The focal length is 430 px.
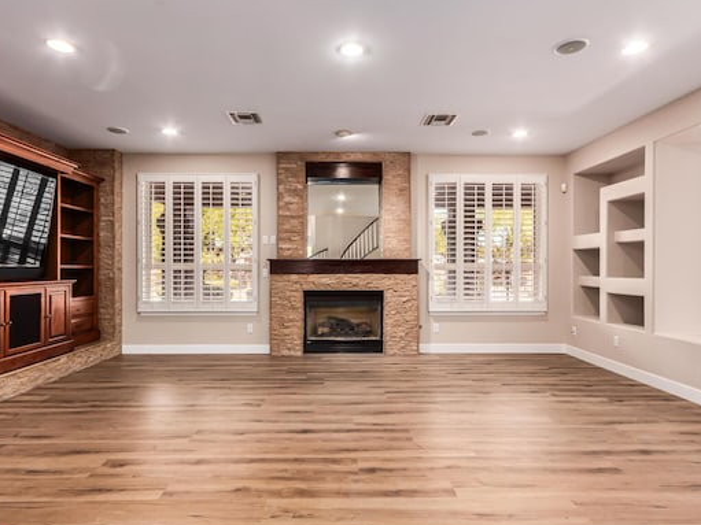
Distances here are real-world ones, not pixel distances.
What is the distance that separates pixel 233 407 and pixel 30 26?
3028mm

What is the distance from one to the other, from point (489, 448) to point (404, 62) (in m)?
2.78

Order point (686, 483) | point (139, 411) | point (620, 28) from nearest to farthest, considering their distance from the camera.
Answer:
point (686, 483)
point (620, 28)
point (139, 411)

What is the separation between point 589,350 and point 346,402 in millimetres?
3512

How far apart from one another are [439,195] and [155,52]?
12.9 ft

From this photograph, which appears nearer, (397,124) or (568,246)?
(397,124)

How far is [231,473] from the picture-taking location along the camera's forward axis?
237 cm

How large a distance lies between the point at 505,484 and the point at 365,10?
110 inches

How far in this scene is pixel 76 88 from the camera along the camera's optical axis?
3639 mm

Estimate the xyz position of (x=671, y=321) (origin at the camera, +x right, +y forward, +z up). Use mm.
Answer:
(3143, 4266, -580)

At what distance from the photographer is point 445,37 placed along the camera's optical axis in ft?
9.49

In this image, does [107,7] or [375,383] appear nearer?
[107,7]

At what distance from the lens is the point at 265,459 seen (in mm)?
2547

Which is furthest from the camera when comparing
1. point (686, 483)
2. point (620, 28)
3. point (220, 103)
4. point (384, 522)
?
point (220, 103)

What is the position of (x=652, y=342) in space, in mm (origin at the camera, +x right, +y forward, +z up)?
(3013, 4343, -797)

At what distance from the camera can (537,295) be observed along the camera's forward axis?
5.98 metres

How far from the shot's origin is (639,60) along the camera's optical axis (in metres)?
3.23

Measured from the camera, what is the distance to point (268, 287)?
5.86 m

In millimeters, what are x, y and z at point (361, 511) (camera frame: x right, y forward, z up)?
(51, 2017, -1182)

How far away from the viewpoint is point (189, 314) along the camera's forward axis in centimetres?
580

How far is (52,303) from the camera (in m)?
4.45

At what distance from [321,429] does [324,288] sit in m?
2.85

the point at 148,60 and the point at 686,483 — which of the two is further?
the point at 148,60
